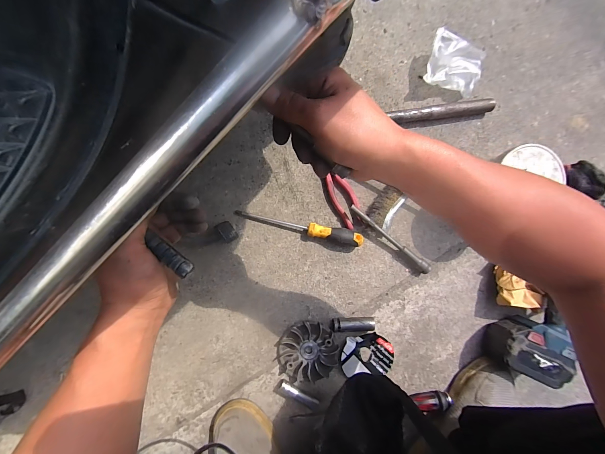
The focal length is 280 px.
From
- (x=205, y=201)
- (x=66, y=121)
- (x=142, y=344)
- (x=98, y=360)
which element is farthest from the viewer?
(x=205, y=201)

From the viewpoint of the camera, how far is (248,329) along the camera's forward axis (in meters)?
0.524

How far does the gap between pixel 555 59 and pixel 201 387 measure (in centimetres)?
97.2

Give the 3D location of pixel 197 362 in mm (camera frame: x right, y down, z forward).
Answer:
(-190, 243, 508)

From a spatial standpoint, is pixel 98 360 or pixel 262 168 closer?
pixel 98 360

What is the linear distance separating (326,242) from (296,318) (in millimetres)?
154

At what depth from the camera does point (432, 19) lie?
23.65 inches

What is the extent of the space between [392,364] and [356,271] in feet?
0.617

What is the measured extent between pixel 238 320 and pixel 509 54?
0.784 meters

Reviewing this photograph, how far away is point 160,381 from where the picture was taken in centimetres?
49.9

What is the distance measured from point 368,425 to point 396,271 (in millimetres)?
273

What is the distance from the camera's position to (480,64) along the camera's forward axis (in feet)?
1.884

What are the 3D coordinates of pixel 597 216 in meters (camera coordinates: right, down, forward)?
(0.242, -0.009, 0.232)

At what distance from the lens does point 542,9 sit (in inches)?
23.91

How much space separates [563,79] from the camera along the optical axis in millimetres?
598

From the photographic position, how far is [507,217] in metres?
0.237

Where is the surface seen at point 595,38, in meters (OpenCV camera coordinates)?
(0.631, -0.407, 0.609)

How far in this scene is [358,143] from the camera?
0.232 meters

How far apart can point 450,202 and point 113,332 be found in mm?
311

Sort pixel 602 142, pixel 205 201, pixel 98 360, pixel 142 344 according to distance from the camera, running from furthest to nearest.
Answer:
1. pixel 602 142
2. pixel 205 201
3. pixel 142 344
4. pixel 98 360

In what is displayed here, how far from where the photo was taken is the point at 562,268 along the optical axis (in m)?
0.237

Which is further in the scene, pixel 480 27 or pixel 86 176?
pixel 480 27

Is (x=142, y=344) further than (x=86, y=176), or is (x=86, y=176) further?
(x=142, y=344)
